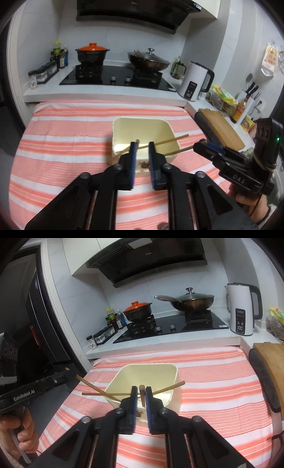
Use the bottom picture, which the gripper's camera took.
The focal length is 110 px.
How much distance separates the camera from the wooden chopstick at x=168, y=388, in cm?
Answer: approx. 19.3 cm
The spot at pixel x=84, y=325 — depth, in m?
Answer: approx. 0.802 m
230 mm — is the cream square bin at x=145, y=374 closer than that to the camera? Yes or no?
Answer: no
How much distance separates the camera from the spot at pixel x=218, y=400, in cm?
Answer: approx. 23.6 cm
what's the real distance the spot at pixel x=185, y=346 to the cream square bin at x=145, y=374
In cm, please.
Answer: approx. 28.2 cm
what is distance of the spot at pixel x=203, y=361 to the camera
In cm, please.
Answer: approx. 39.0 cm
